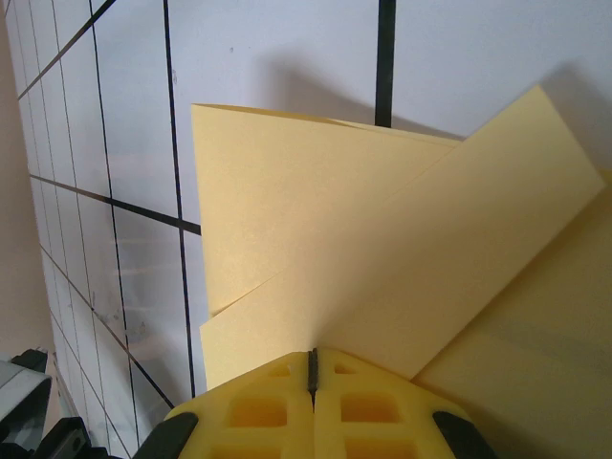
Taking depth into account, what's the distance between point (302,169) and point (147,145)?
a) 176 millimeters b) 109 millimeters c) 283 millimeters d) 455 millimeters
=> b)
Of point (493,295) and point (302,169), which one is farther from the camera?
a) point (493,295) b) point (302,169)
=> b)
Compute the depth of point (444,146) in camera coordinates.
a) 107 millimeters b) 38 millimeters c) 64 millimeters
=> c)
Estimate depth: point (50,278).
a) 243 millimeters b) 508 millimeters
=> b)
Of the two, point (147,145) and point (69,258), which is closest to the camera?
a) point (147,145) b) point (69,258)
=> a)
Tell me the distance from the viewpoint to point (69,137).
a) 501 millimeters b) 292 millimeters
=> b)
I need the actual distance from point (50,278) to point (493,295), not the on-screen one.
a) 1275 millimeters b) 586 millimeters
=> b)
